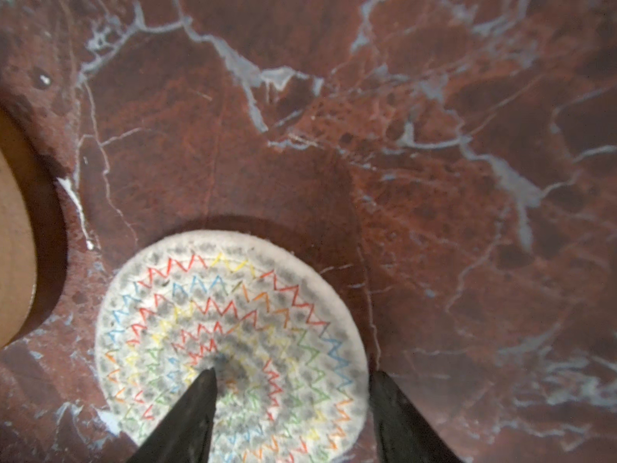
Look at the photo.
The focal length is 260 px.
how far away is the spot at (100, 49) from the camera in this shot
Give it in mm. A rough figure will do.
I'd estimate 81 mm.
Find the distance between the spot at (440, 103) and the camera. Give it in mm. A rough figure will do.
Somewhere near 78 mm.
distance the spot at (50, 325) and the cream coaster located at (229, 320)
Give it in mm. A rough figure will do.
It's about 87 mm.
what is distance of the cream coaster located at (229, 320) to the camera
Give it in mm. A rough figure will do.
I'd estimate 90 mm.
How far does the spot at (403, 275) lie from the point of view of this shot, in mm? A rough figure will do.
89 mm.
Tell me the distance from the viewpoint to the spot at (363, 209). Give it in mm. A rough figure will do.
I'd say 85 mm.
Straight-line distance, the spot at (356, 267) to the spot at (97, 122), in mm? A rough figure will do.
101 mm or so.
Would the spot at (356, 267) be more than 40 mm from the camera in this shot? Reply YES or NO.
YES
